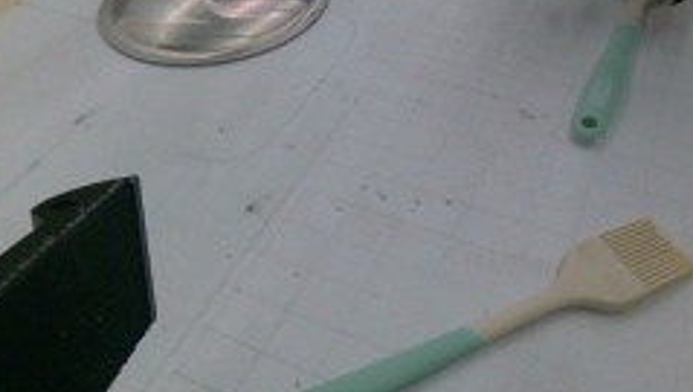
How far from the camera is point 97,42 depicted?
390 mm

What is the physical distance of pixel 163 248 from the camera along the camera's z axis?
27.7cm

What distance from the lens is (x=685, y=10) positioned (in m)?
0.374

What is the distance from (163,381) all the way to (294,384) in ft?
0.155

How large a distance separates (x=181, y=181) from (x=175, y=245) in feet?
0.126

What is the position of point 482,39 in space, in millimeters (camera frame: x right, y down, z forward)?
(81, -93, 366)

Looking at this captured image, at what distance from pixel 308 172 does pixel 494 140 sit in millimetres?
93

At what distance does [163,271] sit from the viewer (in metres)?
0.268

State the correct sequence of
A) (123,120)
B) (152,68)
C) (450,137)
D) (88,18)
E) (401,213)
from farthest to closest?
(88,18) → (152,68) → (123,120) → (450,137) → (401,213)

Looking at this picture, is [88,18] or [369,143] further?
[88,18]

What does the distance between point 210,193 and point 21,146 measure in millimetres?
108

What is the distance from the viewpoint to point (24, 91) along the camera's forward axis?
1.179 ft

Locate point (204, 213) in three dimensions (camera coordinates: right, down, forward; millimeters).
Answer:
(-63, 7, 289)

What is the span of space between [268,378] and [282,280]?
43 millimetres

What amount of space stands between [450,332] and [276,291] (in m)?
0.071

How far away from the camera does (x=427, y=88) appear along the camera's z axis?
1.108 ft

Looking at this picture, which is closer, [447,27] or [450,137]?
[450,137]

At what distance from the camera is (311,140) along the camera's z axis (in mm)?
317

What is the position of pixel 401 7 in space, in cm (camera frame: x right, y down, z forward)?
(3.5, -12.0, 39.4)

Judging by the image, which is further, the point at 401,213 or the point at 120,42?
the point at 120,42

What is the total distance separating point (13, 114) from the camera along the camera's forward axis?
34.7 cm

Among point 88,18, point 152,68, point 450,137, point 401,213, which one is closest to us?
point 401,213

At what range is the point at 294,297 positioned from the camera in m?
0.255
